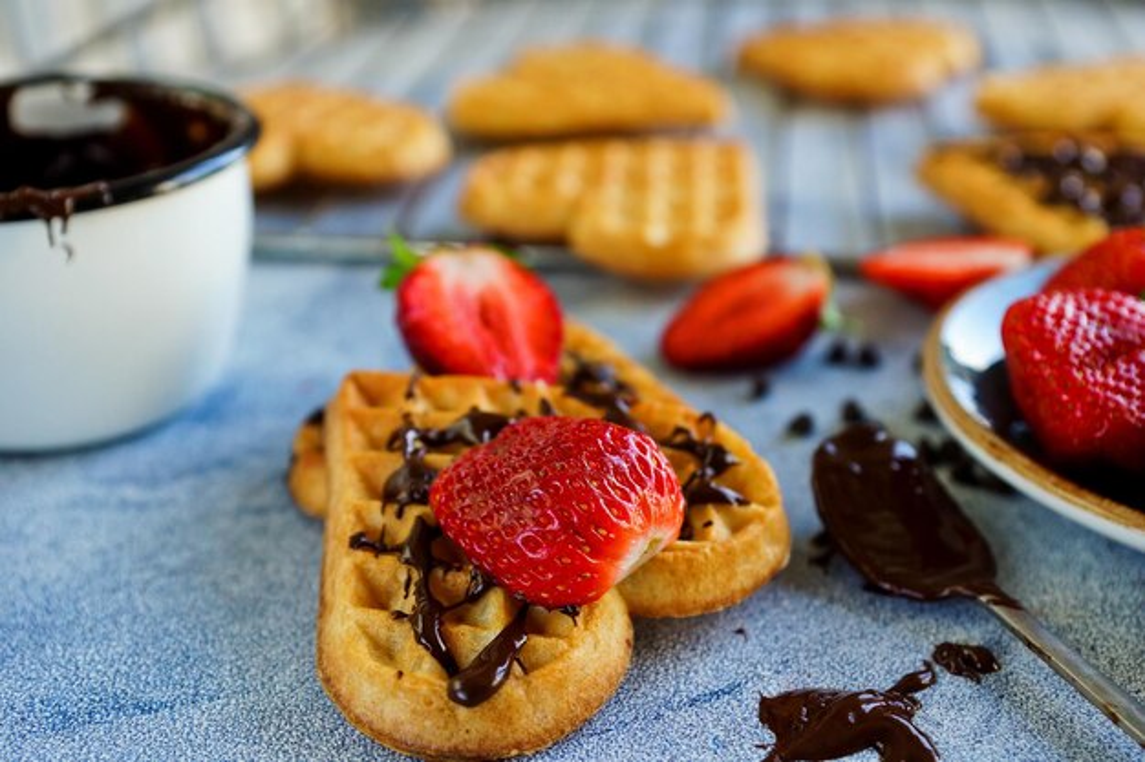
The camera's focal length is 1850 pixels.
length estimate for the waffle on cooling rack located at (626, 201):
7.0 centimetres
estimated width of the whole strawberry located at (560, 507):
2.7 centimetres
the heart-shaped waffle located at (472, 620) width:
7.0 centimetres
